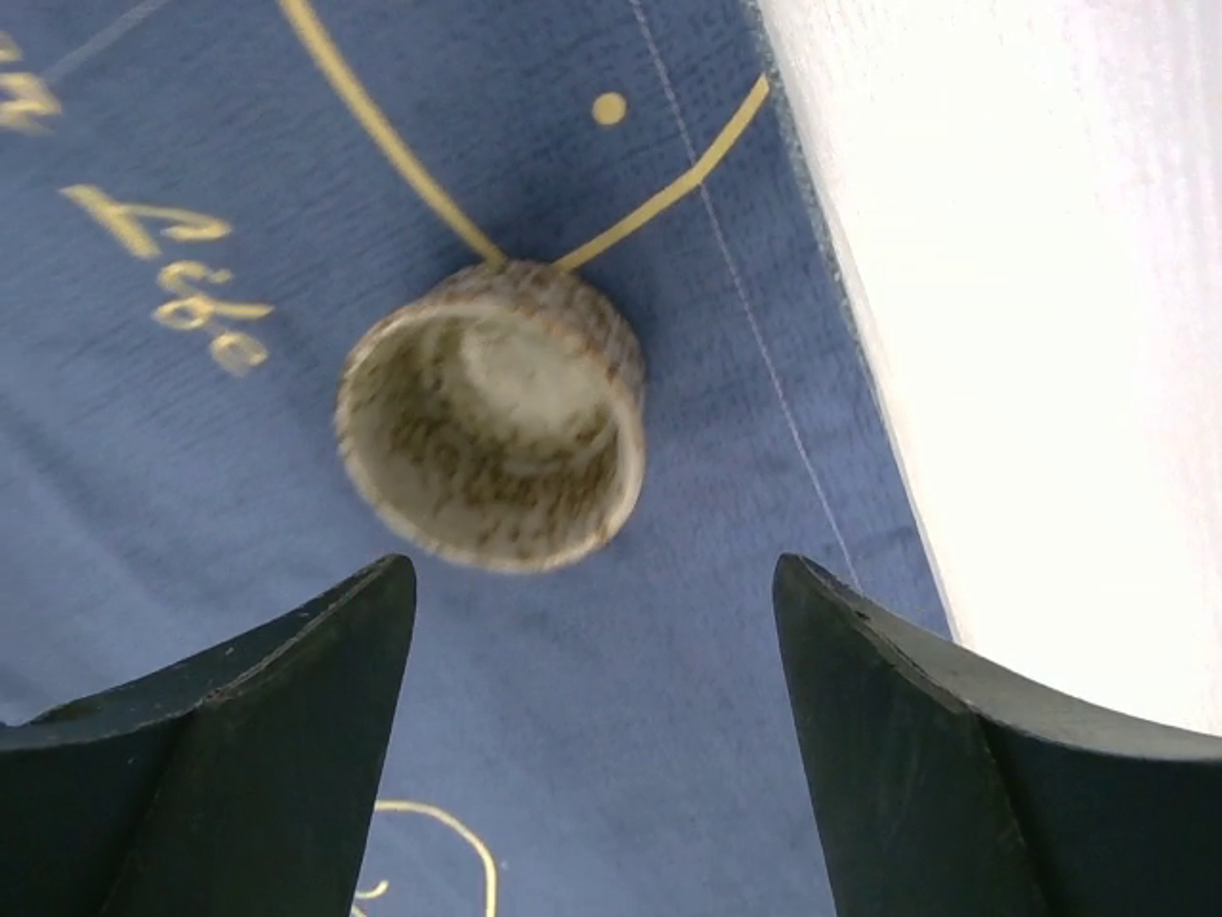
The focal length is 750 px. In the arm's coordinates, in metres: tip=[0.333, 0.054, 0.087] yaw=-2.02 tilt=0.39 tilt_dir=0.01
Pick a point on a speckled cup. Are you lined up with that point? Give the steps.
Speckled cup: at (489, 428)
Going straight down, the gripper lands at: (615, 491)
Offset right in the image ≈ -0.040 m
Offset up in the image ≈ -0.004 m
Image right, in the arm's axes = (cos(yaw), sin(yaw)) = (cos(-2.02), sin(-2.02)) = (-0.434, -0.901)
Image up, in the arm's axes = (-sin(yaw), cos(yaw)) = (0.901, -0.434)
Move = offset right × image right + offset up × image up = -0.040 × (-0.434, -0.901) + (-0.004) × (0.901, -0.434) = (0.014, 0.038) m
New position = tip + move = (0.333, 0.054) + (0.014, 0.038) = (0.347, 0.092) m
Length of the move = √(0.014² + 0.038²) = 0.040 m
Lined up (within 0.02 m)? 0.040 ≥ 0.02, so no
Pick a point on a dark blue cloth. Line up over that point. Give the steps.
Dark blue cloth: at (596, 707)
Going straight down, the gripper lands at: (615, 491)
Offset right in the image ≈ -0.011 m
Offset up in the image ≈ -0.120 m
Image right, in the arm's axes = (cos(yaw), sin(yaw)) = (cos(-2.02), sin(-2.02)) = (-0.434, -0.901)
Image up, in the arm's axes = (-sin(yaw), cos(yaw)) = (0.901, -0.434)
Move = offset right × image right + offset up × image up = -0.011 × (-0.434, -0.901) + (-0.120) × (0.901, -0.434) = (-0.103, 0.062) m
New position = tip + move = (0.333, 0.054) + (-0.103, 0.062) = (0.230, 0.116) m
Length of the move = √((-0.103)² + 0.062²) = 0.120 m
Already lined up (within 0.02 m)? 0.120 ≥ 0.02, so no
